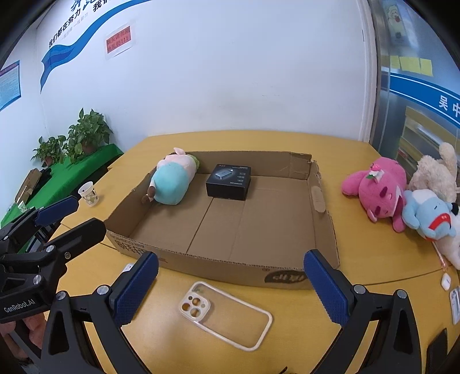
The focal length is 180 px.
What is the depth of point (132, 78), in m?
0.762
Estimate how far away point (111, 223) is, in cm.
32.9
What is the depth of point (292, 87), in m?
0.689
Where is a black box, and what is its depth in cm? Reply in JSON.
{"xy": [228, 181], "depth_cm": 44.3}
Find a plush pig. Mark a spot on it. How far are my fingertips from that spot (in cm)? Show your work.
Where the fingertips would meet: at (231, 248), depth ≈ 12.9 cm
Plush pig: at (170, 183), depth ≈ 39.9 cm
Ahead = object depth - fingertip depth = 39.9 - 12.9 = 27.0 cm
Right of the fingertips ≈ -14.0 cm
Down from the fingertips ≈ -7.4 cm
Distance = √(ahead² + right² + down²) = √(27.0² + (-14.0)² + (-7.4)²) = 31.3 cm
